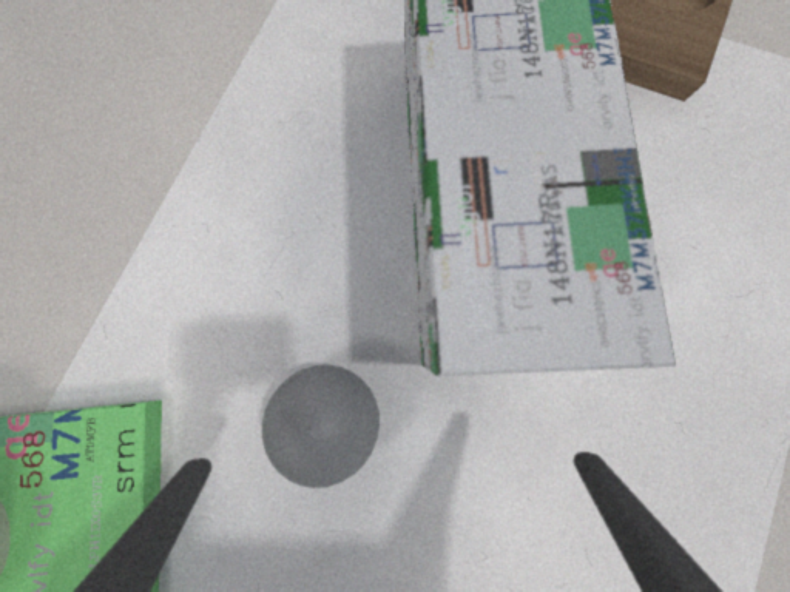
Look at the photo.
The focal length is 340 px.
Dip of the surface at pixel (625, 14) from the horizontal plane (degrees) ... 0°
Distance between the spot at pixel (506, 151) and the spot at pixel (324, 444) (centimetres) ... 9.8 cm
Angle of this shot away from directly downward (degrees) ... 10°
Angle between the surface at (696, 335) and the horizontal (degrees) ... 0°
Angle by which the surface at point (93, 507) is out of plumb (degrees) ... 90°
